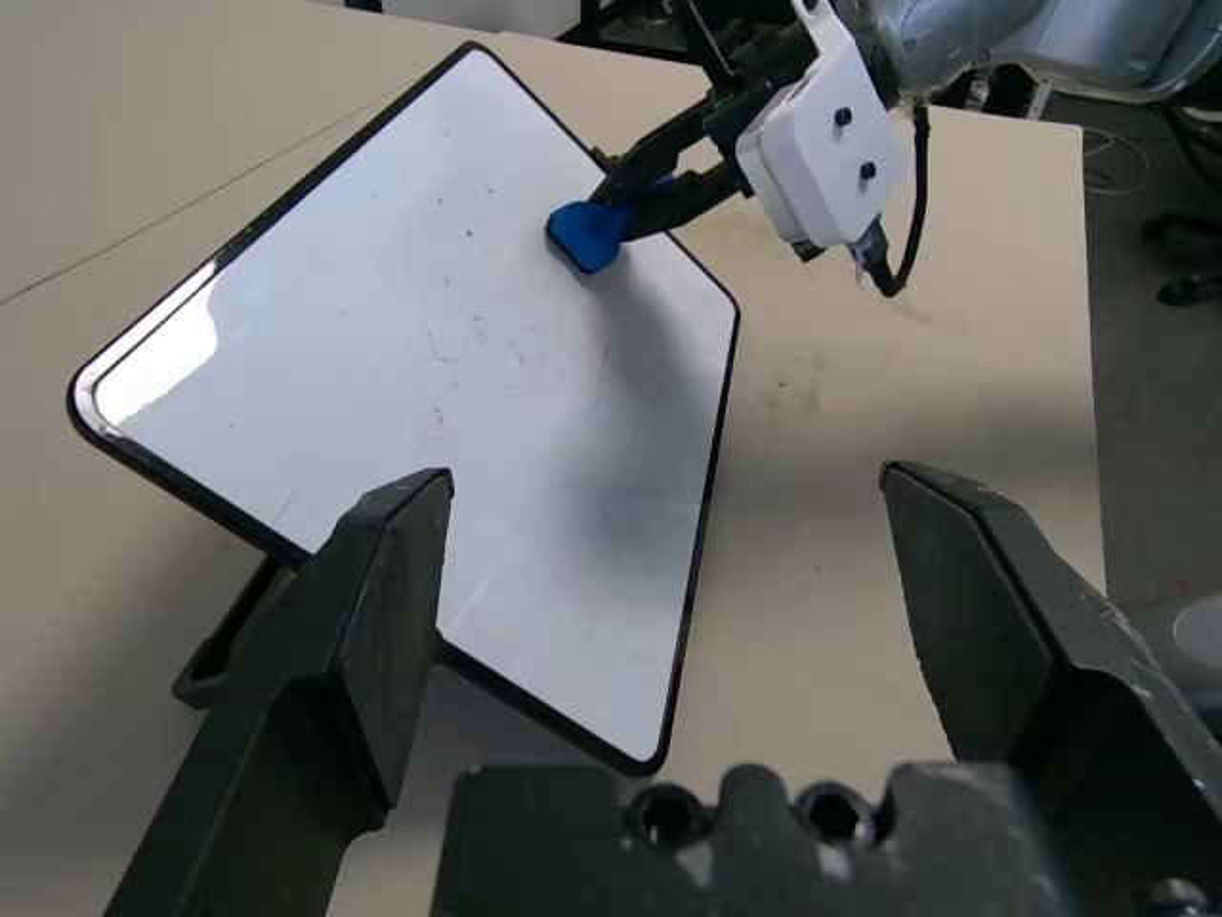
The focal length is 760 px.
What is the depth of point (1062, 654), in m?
0.07
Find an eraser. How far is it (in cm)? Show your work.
Position in the image: (587, 234)
Edge pixels: (586, 274), (590, 201)
Size in pixels = sqrt((590 - 586)^2 + (274 - 201)^2) = 73 px
Real size ≈ 3.3 cm
Depth = focal length * real size / size in pixels = 760 * 3.3 / 73 = 34.4 cm
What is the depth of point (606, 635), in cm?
25.4
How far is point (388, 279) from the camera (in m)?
0.26
